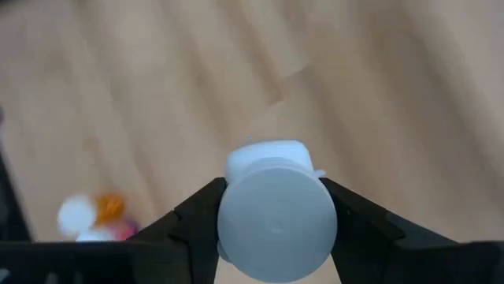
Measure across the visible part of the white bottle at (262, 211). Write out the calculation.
Actual span ≈ 3.8 cm
Opposite edges: (218, 211), (335, 211)
Span in the image = 335 - 218 = 117 px
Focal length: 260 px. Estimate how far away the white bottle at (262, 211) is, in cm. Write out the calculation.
Distance = focal length * actual span / span in the image = 260 * 3.8 / 117 = 8.4 cm
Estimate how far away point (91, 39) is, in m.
0.380
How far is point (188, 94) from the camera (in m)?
0.358
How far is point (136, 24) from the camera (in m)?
0.372
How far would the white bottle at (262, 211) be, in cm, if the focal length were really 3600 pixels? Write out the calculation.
Distance = focal length * actual span / span in the image = 3600 * 3.8 / 117 = 116.9 cm
